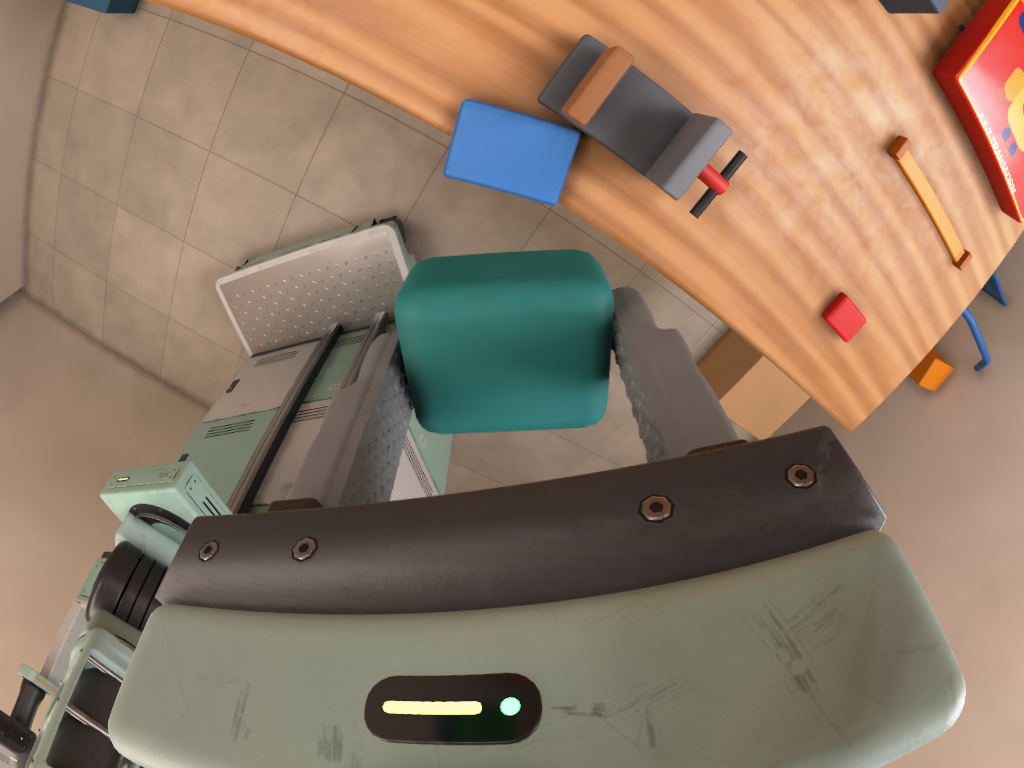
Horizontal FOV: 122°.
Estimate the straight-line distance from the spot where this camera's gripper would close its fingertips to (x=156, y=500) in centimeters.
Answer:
52.8

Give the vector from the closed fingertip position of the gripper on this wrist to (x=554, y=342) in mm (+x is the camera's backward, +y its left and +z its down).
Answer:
(26, -12, 4)

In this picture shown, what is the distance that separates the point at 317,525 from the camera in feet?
0.22

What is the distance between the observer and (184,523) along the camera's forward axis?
18.25 inches

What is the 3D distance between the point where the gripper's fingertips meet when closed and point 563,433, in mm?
1569

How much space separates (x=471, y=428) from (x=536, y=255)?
0.178 ft

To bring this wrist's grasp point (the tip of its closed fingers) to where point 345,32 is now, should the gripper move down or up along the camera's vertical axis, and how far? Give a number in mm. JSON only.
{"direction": "up", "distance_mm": 362}

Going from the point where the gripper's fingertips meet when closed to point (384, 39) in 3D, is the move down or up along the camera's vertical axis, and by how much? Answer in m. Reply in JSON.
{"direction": "up", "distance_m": 0.350}

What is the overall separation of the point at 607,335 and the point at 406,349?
0.05 meters

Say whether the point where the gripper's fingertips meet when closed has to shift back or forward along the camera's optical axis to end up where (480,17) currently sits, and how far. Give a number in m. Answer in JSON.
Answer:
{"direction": "forward", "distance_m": 0.246}

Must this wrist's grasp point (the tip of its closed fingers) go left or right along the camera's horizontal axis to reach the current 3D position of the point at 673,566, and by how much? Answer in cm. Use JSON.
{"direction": "right", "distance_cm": 2.0}

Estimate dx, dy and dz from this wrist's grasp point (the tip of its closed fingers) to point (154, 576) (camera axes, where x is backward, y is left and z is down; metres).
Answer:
(-0.251, 0.396, 0.229)

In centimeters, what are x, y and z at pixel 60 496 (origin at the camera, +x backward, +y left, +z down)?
(-101.4, 141.9, 35.4)

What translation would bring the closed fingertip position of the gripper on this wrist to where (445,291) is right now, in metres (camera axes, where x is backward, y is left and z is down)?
(0.031, 0.016, -0.009)

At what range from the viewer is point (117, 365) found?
1460 millimetres

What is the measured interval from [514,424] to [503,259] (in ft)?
0.16

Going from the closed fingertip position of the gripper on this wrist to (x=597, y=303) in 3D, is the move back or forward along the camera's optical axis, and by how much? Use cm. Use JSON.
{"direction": "back", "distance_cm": 3.1}

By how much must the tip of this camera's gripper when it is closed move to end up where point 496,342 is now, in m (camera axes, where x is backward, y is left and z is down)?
(0.026, 0.003, 0.004)

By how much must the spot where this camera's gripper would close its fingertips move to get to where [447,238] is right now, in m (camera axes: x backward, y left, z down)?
(-1.136, 0.177, -0.388)

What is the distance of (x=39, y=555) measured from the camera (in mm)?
856
